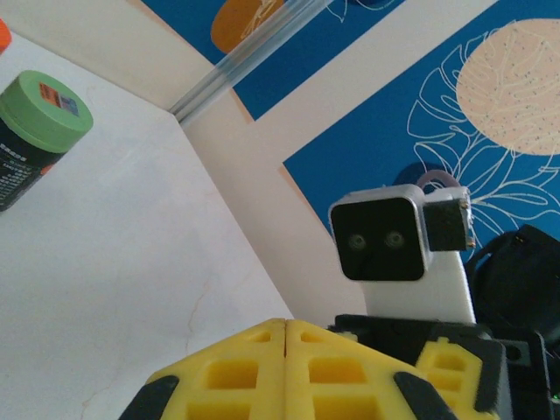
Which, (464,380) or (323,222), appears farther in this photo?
(323,222)

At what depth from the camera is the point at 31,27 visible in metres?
0.465

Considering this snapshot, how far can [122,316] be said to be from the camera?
303 millimetres

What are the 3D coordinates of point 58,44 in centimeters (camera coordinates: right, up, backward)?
(-32.9, 24.4, -50.3)

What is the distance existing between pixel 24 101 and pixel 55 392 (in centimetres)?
18.6

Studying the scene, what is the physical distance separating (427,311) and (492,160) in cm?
53.1

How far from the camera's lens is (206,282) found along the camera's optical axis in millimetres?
449

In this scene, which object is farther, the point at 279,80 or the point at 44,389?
the point at 279,80

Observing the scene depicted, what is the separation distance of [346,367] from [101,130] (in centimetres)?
48.1

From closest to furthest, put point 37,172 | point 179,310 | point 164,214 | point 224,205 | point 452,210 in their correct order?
point 452,210 → point 37,172 → point 179,310 → point 164,214 → point 224,205

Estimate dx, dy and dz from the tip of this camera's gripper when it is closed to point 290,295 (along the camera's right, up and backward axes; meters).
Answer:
(0.017, -0.133, -0.580)

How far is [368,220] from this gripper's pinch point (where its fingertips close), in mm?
84

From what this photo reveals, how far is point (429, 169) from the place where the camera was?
0.615 m

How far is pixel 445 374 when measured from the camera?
0.115 m

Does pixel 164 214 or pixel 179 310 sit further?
pixel 164 214

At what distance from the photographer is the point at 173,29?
1.954ft

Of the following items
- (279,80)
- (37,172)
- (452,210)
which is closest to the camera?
(452,210)

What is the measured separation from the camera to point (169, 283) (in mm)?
385

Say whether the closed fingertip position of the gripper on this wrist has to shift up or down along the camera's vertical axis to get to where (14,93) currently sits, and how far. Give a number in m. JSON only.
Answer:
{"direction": "up", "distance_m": 0.105}

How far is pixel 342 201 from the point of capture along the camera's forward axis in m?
0.169

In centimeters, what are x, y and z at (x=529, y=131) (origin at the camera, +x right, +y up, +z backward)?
(41.7, 13.0, -56.9)

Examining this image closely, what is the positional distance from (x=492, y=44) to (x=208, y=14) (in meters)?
0.504

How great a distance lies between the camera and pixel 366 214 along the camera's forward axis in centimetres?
16.2

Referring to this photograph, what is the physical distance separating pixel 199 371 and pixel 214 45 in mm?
721

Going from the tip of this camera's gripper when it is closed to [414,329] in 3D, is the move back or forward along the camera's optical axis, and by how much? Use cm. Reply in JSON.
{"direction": "forward", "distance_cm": 6.2}

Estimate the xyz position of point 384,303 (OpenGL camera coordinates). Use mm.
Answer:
(52, -47, -171)

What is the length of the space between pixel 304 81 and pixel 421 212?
0.608 meters
